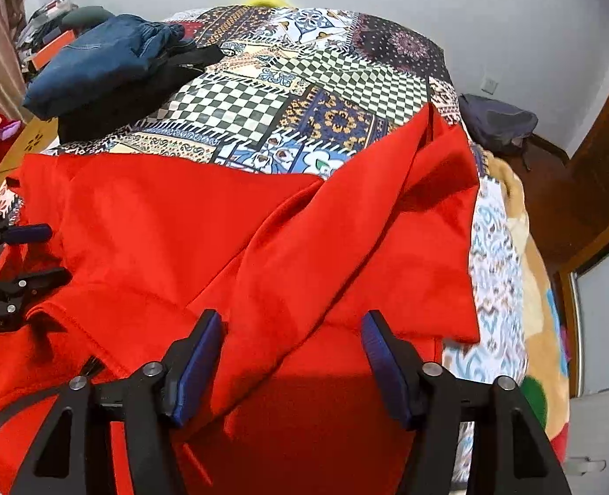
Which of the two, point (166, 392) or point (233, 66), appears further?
point (233, 66)

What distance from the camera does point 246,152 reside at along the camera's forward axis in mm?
276

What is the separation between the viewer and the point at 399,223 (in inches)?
6.30

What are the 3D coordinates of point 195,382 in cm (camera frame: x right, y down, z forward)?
(-3.4, 4.3, 7.4)

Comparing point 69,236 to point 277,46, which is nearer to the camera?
point 69,236

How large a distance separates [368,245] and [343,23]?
61.2 cm

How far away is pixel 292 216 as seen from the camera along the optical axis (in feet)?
0.510

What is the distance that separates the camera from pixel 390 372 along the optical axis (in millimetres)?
79

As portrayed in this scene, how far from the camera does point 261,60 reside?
0.336 metres

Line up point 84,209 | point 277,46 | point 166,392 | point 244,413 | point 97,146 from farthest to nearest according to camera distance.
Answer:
point 277,46
point 97,146
point 84,209
point 244,413
point 166,392

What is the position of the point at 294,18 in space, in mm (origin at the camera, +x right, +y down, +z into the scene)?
(-12, -518, 446)

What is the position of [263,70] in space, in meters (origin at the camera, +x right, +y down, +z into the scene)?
(-0.054, -0.249, 0.319)

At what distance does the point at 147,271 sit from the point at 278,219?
0.293 ft

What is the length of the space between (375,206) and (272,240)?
6.0cm

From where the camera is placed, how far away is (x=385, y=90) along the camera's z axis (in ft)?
1.295

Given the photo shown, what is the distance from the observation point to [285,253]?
13.5 cm

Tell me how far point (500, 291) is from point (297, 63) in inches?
17.29

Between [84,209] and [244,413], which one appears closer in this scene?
[244,413]

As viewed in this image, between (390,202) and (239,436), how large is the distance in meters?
0.141

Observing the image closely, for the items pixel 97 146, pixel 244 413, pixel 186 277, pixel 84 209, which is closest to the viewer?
pixel 244 413

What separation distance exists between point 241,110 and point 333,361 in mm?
294

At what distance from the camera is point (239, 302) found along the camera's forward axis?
0.398ft

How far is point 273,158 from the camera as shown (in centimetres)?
27.9
